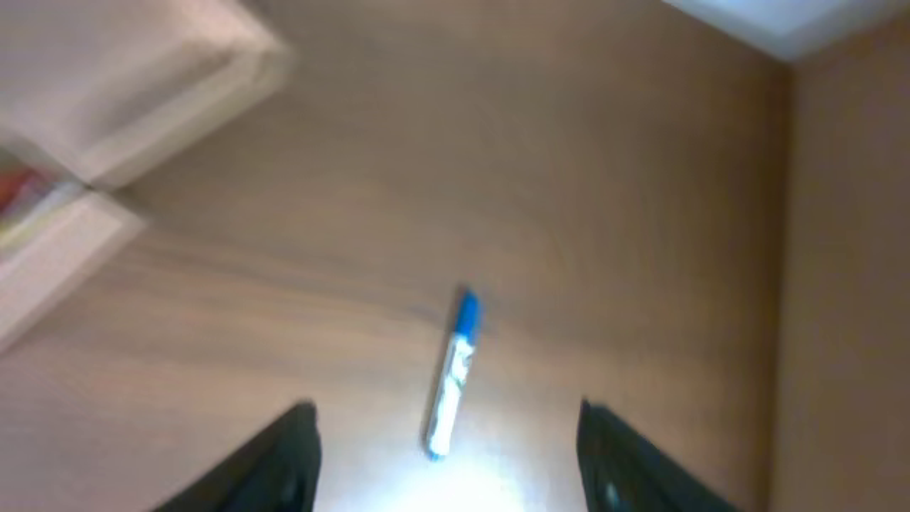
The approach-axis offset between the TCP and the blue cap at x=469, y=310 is 0.27 m.
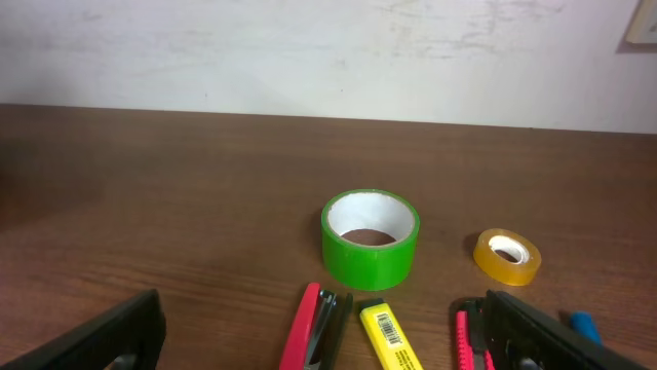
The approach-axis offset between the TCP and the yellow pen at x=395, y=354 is 0.09 m.
